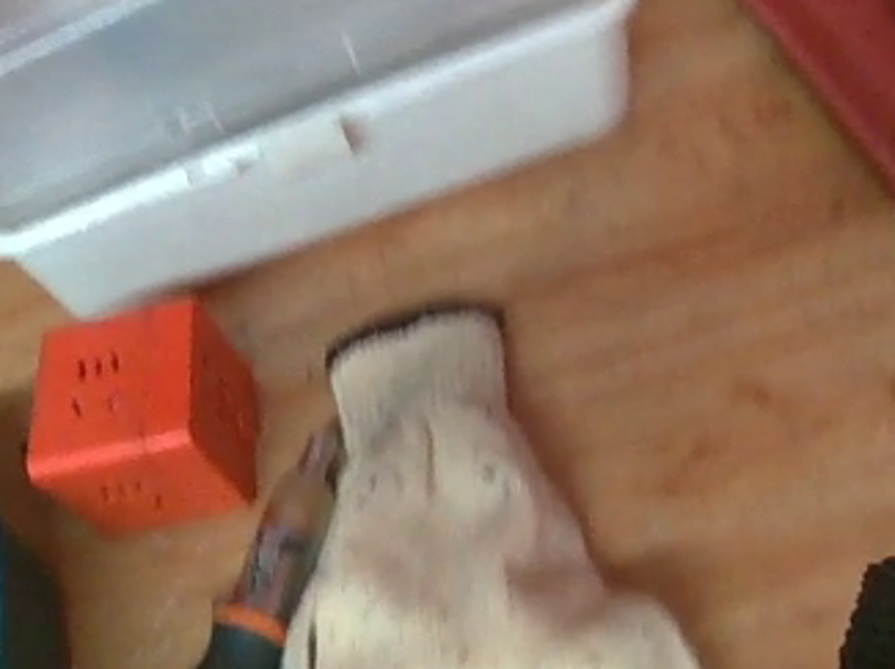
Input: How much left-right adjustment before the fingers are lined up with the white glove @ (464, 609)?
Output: Best guess: 3.3 centimeters right.
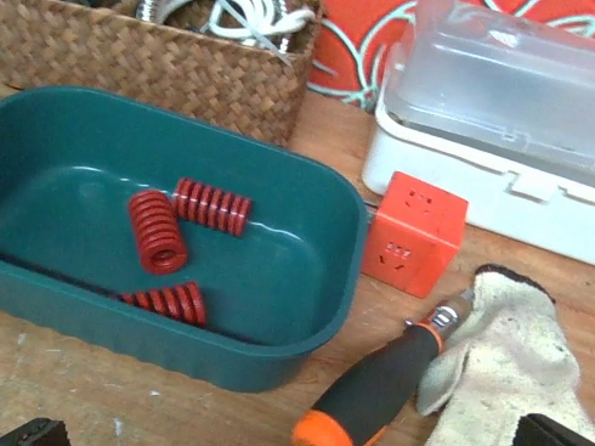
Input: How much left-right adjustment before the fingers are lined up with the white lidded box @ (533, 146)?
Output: Best guess: 18.1 centimeters right.
